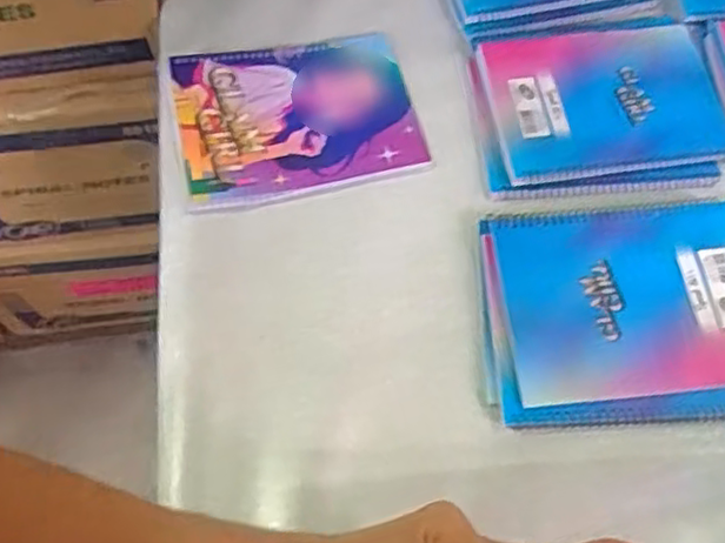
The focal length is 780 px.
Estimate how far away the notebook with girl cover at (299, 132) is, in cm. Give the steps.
Endpoints: (178, 143), (416, 113)
Real size ~ 20.4 cm
Apparent size = sqrt((416 - 178)**2 + (143 - 113)**2) = 240 px
Depth = focal length * real size / apparent size = 780 * 20.4 / 240 = 66.3 cm
